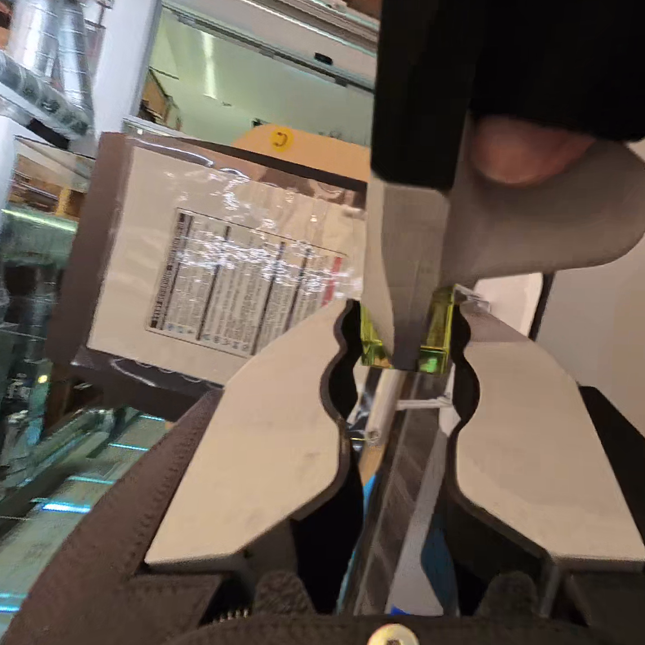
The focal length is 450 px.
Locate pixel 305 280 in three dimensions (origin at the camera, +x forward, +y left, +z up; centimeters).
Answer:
(46.4, 0.9, 4.0)

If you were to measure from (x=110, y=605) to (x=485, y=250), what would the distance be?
0.08 meters

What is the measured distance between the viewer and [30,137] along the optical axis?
274.2 centimetres

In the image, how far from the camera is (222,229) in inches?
19.00

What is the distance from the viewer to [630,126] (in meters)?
0.07

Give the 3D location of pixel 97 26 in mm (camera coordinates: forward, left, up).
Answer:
(3778, 1549, 2133)

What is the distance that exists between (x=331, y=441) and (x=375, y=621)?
0.03 meters

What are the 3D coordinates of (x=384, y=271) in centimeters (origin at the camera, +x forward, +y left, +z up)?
(9.3, -1.4, 1.0)

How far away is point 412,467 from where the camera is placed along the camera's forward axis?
2.62 meters

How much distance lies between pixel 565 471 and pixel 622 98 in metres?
0.06

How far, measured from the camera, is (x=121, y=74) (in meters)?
3.85

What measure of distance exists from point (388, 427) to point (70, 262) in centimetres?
43.2

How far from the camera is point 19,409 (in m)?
4.20

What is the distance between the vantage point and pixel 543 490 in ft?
0.22

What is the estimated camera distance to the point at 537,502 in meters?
0.06

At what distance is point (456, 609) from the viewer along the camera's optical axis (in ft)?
1.46
